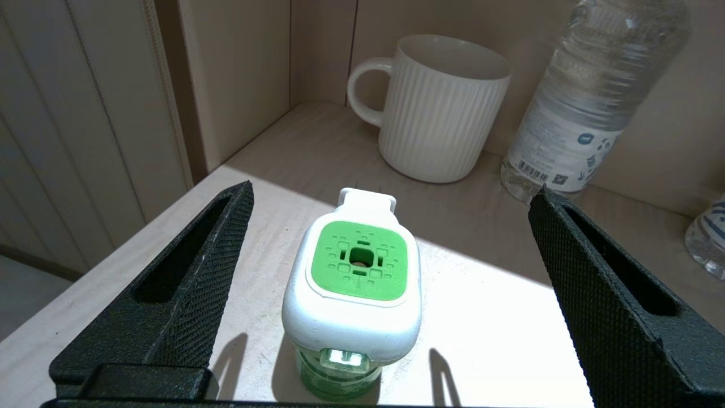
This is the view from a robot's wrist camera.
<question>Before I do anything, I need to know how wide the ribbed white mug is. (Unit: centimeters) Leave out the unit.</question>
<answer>11.8</answer>
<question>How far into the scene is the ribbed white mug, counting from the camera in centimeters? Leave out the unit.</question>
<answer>25.6</answer>
